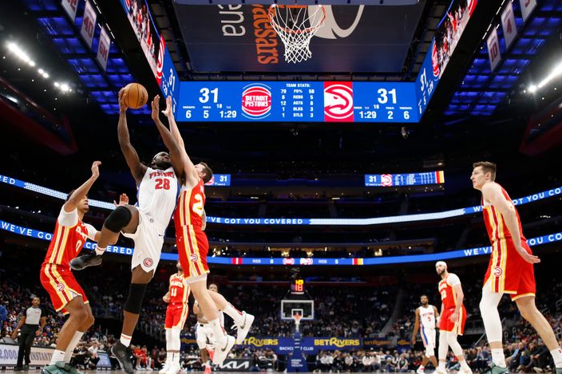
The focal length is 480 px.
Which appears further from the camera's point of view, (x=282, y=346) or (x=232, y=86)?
(x=282, y=346)

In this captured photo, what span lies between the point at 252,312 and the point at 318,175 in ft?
30.5

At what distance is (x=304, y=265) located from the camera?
30.2 meters

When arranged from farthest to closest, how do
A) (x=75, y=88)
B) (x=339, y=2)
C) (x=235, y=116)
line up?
(x=75, y=88)
(x=235, y=116)
(x=339, y=2)

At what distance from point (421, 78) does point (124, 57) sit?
9267 mm

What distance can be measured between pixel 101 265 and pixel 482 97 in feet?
74.2

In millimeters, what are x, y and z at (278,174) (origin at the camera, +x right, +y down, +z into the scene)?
(-169, -792, 29868)

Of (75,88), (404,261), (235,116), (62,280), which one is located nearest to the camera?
(62,280)

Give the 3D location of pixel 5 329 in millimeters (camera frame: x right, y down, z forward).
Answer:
(-7888, 4101, 13896)

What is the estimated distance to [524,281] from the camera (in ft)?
15.0

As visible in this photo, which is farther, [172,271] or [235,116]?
[172,271]

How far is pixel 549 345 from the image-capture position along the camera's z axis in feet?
14.9

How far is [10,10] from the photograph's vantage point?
16.1 m

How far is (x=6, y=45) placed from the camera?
17607 mm

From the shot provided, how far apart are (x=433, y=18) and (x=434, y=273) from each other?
65.4 feet

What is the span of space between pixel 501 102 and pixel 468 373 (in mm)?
14652

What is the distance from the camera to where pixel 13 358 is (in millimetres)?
11671

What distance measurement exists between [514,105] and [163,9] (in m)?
16.9

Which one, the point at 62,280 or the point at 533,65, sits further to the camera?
the point at 533,65

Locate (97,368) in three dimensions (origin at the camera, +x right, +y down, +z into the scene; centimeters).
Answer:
(-564, 561, 1487)

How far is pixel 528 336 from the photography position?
17626 millimetres

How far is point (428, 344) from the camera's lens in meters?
9.65

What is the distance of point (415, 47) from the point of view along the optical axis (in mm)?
17118
